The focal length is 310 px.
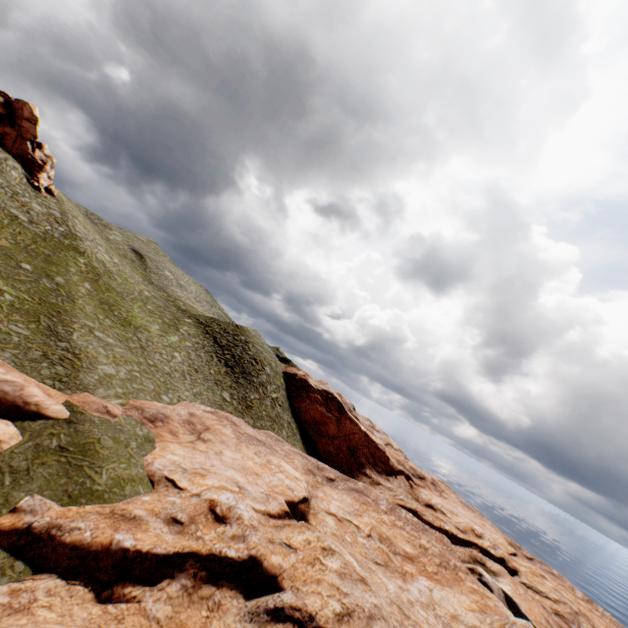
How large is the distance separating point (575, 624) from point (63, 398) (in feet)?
182

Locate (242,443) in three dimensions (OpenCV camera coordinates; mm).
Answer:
(-6730, 12206, 29703)

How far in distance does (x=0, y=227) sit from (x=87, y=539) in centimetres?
3307

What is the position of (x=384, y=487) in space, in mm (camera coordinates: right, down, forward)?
(10564, 26079, 47281)

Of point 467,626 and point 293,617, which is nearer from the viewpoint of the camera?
point 293,617

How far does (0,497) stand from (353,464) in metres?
41.6

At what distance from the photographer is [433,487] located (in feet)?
190

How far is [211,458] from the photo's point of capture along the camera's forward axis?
24859mm

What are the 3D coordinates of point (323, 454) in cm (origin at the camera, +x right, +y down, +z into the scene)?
(142, 2138, 4769)

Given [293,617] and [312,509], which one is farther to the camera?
[312,509]

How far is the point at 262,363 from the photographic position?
4838cm

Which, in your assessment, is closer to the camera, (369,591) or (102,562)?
(102,562)

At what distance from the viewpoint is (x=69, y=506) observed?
615 inches

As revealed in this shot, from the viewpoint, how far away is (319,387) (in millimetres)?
53531

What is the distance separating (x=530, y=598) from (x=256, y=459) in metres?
31.4

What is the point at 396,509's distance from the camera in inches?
1369

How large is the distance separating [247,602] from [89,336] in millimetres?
24052

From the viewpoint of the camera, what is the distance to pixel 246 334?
177 ft

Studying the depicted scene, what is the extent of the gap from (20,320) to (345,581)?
94.3 ft

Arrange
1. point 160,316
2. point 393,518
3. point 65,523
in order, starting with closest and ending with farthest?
point 65,523 → point 393,518 → point 160,316

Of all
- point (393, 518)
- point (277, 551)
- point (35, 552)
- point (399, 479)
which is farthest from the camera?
point (399, 479)

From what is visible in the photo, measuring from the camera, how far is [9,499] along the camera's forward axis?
14.5 metres

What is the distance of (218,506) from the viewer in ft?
61.4
